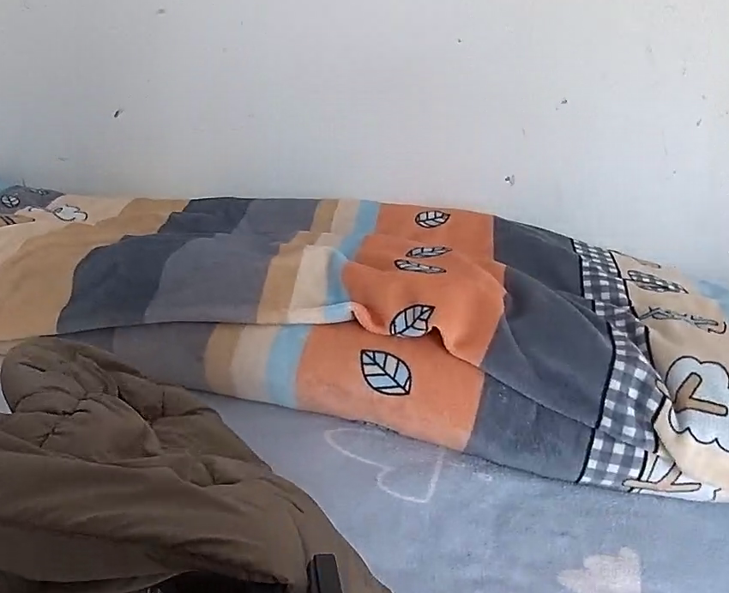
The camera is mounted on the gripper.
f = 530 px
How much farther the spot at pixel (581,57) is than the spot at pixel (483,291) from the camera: 25.2 cm.
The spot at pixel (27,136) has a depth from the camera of 95.4 cm.
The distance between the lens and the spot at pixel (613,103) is 77.6 cm.
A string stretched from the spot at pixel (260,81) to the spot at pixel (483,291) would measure 59.0 cm.
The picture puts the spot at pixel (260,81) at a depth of 86.3 cm.
